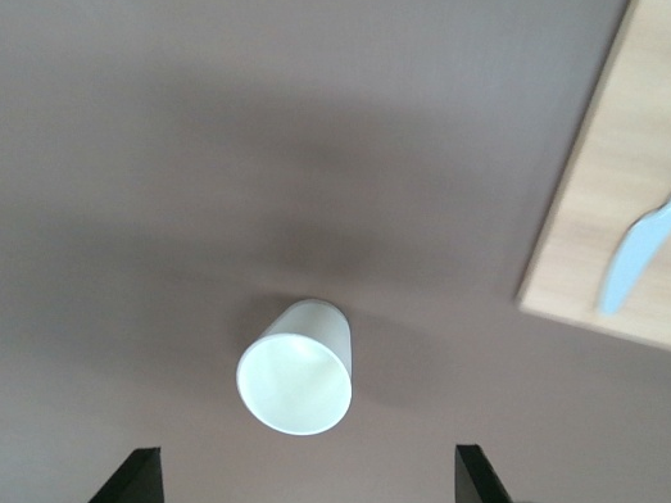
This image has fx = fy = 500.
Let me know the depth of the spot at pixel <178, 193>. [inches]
Maybe 15.0 in.
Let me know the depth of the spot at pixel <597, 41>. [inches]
Maybe 12.2 in.
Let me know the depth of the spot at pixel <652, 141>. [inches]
Maybe 12.3 in.
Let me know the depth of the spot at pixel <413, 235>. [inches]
Maybe 14.3 in.
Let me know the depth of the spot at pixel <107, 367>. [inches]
Maybe 17.3 in.
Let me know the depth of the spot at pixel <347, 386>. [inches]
Maybe 13.2 in.
